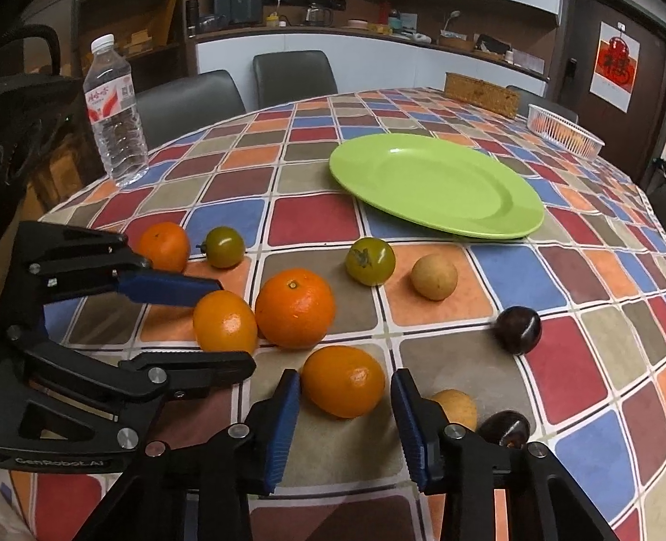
Depth reading at point x=270, y=466?
A) 0.105 meters
B) 0.066 meters
=> B)
How far from the camera would you say point x=316, y=333 is?
A) 0.028 meters
B) 0.060 meters
C) 0.129 meters
=> C)
dist point x=459, y=332 to point x=310, y=486?
A) 0.111 meters
B) 0.045 meters
C) 0.175 meters
D) 0.071 meters
=> A)
Say which is nearer to the lens: point x=289, y=234 or point x=268, y=187.
A) point x=289, y=234
B) point x=268, y=187
=> A)
what is distance of point x=406, y=347 to the camera
A) 0.143 meters
B) 0.071 meters
C) 0.035 meters
D) 0.287 meters
=> A)
I need to know which of point x=459, y=332 and point x=310, y=486 is farther from the camera.
A) point x=310, y=486
B) point x=459, y=332
=> B)
how far between point x=406, y=347 and point x=268, y=187
A) 0.423 meters
B) 0.903 meters
C) 1.924 meters
D) 0.199 meters
=> D)
